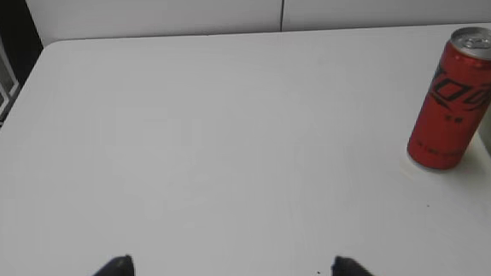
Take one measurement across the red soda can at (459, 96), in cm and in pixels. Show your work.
Physical size: about 13.9 cm
Edges: (432, 169), (486, 28)
Size in the image = sqrt((486 - 432)^2 + (169 - 28)^2) = 151 px
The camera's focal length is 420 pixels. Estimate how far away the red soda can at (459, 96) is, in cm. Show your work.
Depth = focal length * physical size / size in the image = 420 * 13.9 / 151 = 38.7 cm
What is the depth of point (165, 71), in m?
0.593
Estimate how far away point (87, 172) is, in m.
0.468
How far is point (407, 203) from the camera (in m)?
0.414
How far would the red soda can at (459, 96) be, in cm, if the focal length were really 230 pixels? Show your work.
Depth = focal length * physical size / size in the image = 230 * 13.9 / 151 = 21.2 cm
